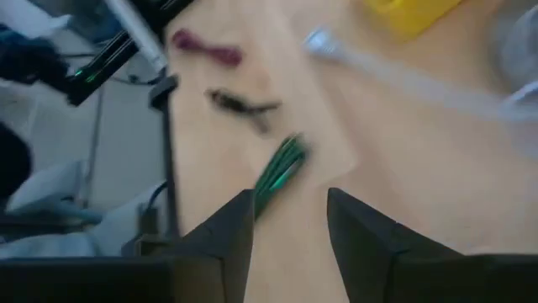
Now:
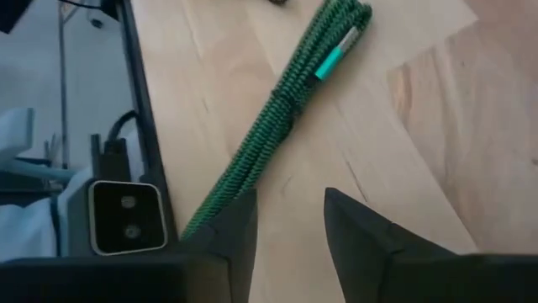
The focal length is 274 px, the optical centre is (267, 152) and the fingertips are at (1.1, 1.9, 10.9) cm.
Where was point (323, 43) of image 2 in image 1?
[277, 170]
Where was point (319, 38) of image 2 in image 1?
[276, 167]
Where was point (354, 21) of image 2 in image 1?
[295, 159]
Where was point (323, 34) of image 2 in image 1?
[278, 165]
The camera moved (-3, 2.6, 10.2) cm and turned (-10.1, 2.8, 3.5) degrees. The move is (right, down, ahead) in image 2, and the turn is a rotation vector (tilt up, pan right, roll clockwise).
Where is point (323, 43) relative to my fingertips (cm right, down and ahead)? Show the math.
In image 1: (277, 170)
Lens distortion: small
Without the rotation = (277, 170) rotated by (10.1, -2.8, -3.5) degrees = (263, 121)
Parallax in y = 121 - 43 = 78 px
Pixels from centre = 121 - 152 = -31 px
Depth = (focal length * move down - pixels from centre * move ahead) / parallax = (274 * 2.6 - (-31) * 10.2) / 78 = (712.4 - (-316.2)) / 78 = 1028.6 / 78 = 13.2 cm
Right of the camera = (x - centre x) * depth / focal length = (323 - 267) * 13.2 / 274 = 2.7 cm
Down from the camera = (y - centre y) * depth / focal length = (43 - 152) * 13.2 / 274 = -5.3 cm
From the fingertips = (right, down, depth) - fingertips = (2.7, -5.3, 13.2) - (1.1, 1.9, 10.9) = (1.6, -7.2, 2.3) cm
Would closing now pinch that exact spot? no
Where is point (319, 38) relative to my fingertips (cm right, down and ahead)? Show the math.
In image 1: (276, 167)
Lens distortion: small
Without the rotation = (276, 167) rotated by (10.1, -2.8, -3.5) degrees = (262, 118)
Parallax in y = 118 - 38 = 80 px
Pixels from centre = 118 - 152 = -34 px
Depth = (focal length * move down - pixels from centre * move ahead) / parallax = (274 * 2.6 - (-34) * 10.2) / 80 = (712.4 - (-346.8)) / 80 = 1059.2 / 80 = 13.2 cm
Right of the camera = (x - centre x) * depth / focal length = (319 - 267) * 13.2 / 274 = 2.5 cm
Down from the camera = (y - centre y) * depth / focal length = (38 - 152) * 13.2 / 274 = -5.5 cm
From the fingertips = (right, down, depth) - fingertips = (2.5, -5.5, 13.2) - (1.1, 1.9, 10.9) = (1.4, -7.4, 2.3) cm
Would closing now pinch that exact spot? no
